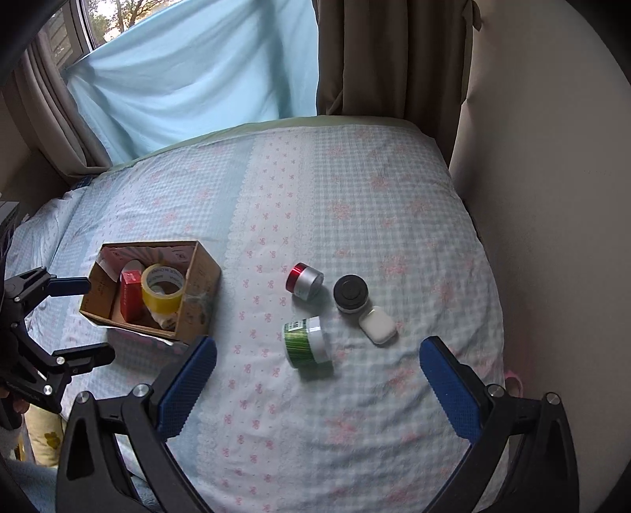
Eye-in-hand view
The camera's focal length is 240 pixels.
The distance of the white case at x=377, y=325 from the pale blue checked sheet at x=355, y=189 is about 294 mm.
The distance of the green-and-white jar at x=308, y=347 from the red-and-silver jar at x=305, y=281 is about 102 mm.
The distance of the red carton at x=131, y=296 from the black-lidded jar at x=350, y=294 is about 404 mm.
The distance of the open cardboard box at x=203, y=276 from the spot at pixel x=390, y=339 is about 319 mm.
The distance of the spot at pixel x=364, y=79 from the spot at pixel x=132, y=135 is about 1147 mm.
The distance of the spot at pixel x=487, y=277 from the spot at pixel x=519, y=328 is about 204 mm.
